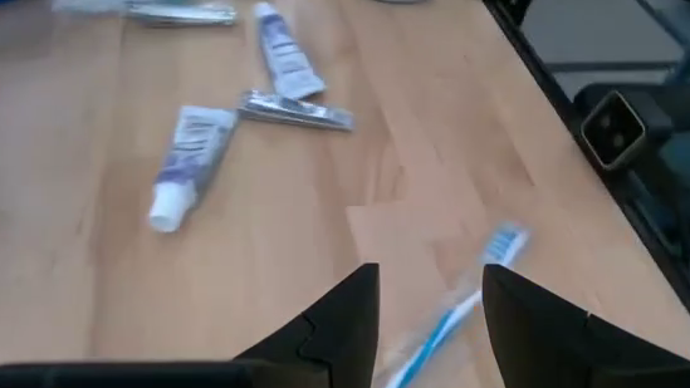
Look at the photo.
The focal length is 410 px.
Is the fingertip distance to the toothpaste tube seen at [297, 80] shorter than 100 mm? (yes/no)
No
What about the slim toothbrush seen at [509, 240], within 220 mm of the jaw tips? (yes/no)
Yes
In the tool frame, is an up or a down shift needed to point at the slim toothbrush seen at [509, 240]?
Down
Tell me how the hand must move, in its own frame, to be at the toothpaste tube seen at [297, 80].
Left 85 mm, up 46 mm, forward 221 mm
